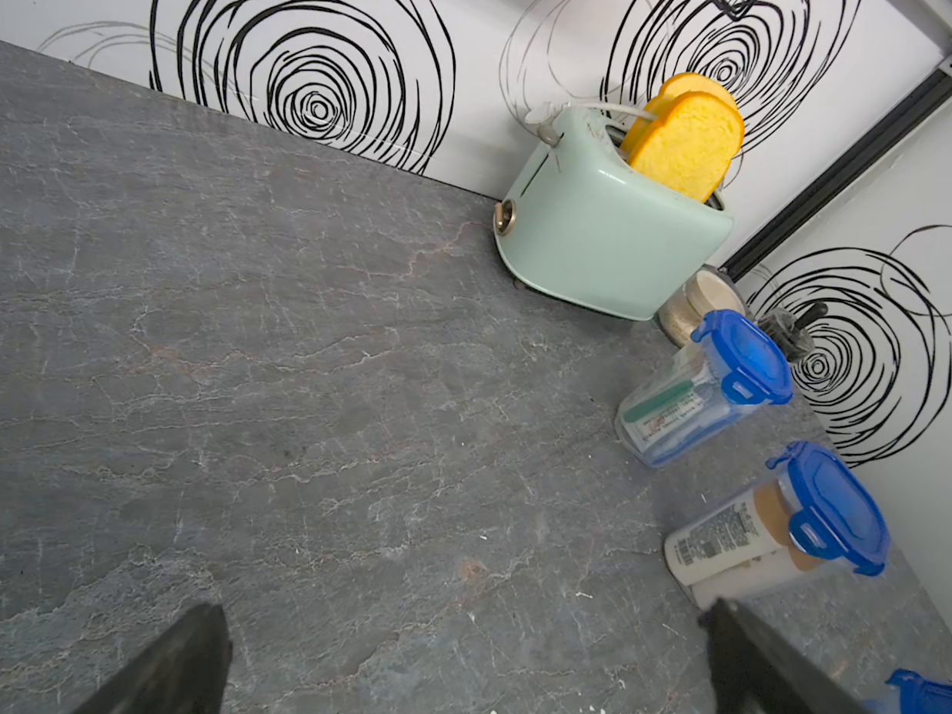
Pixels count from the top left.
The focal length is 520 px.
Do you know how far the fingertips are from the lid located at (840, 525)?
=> 37.1cm
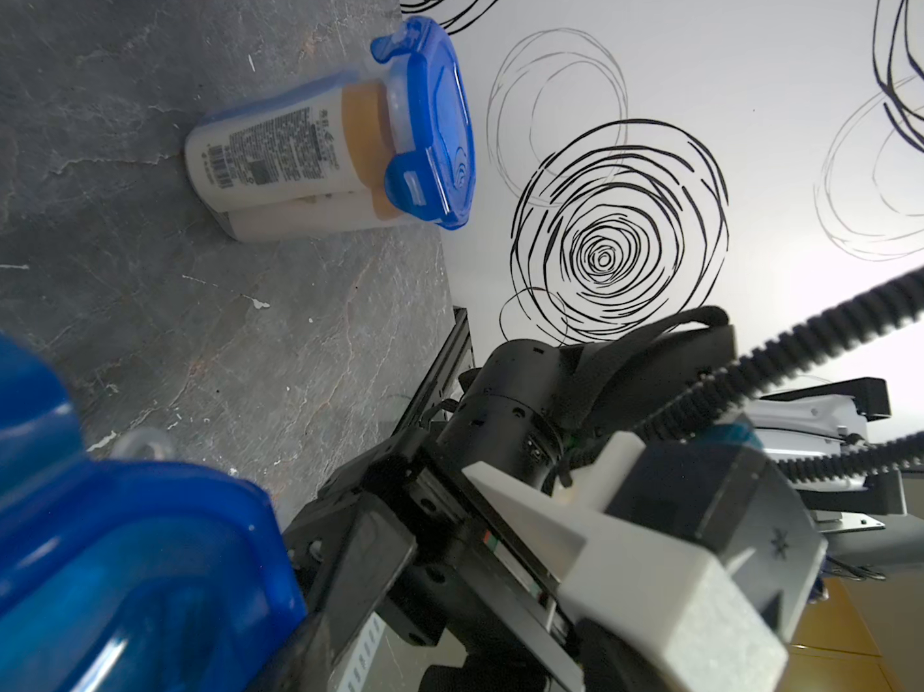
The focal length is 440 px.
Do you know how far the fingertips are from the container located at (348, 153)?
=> 19.7cm
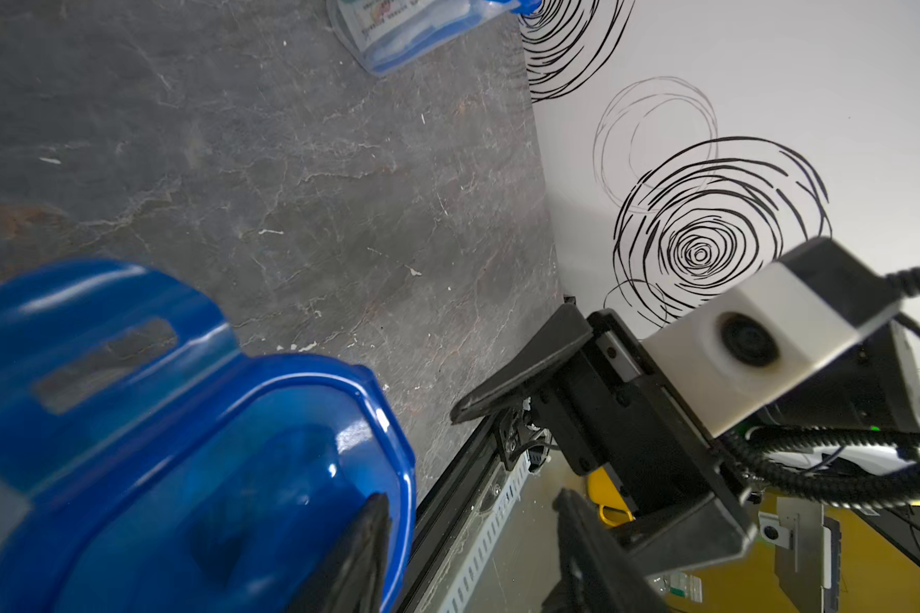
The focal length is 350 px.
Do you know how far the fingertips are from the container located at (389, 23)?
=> 29.5cm
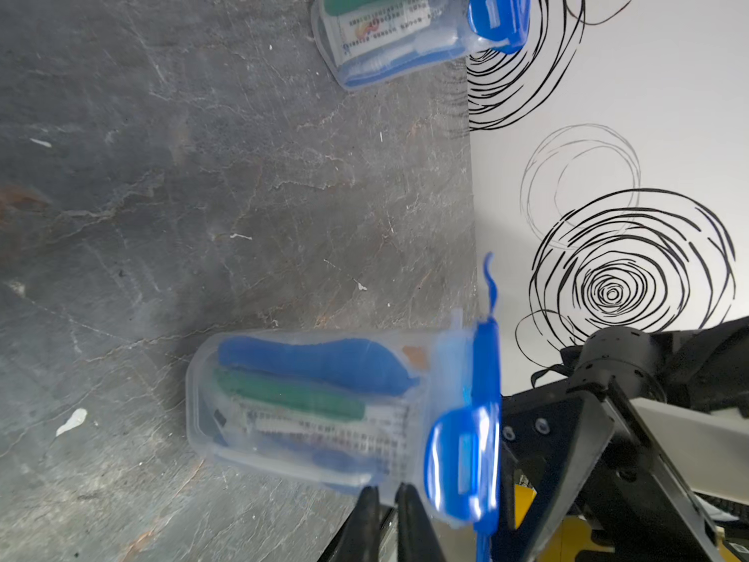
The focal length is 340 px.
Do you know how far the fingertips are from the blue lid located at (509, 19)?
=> 25.4cm
